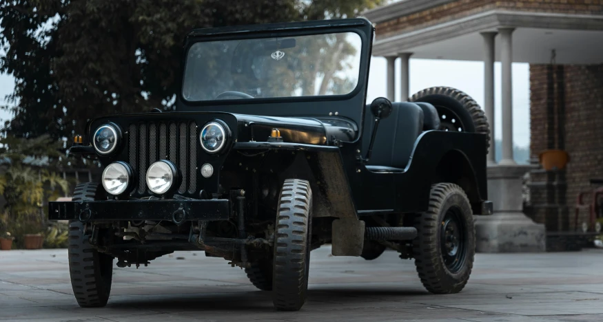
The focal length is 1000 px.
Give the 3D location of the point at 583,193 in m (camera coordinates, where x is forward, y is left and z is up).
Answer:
(21.14, -5.97, -0.69)

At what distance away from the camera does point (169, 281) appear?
9.73 meters

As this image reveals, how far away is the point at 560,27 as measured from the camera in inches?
666

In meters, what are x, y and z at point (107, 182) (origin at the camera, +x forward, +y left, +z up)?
(6.44, 1.25, -0.14)

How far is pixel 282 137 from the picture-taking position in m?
6.54

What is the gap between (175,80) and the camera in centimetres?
2208

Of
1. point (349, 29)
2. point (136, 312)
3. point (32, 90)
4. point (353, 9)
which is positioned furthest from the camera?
point (353, 9)

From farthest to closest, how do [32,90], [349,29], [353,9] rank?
[353,9] > [32,90] > [349,29]

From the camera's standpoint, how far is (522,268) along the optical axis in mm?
11820

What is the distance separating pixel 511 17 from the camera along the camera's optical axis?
16547 mm

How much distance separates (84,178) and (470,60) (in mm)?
8463

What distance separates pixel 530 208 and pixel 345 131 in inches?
573

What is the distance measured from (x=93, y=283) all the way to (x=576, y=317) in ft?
10.4

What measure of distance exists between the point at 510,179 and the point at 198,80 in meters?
9.65

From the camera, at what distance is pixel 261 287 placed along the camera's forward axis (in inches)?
340

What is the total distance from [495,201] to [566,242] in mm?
1449

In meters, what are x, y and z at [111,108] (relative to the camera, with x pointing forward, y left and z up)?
(21.14, 4.03, 1.12)

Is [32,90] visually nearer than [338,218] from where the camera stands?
No

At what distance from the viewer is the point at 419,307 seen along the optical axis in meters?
6.95

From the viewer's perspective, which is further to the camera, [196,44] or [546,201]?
[546,201]

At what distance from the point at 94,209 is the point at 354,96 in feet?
7.78

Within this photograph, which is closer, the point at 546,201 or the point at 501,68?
the point at 501,68

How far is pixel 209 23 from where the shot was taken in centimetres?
2108
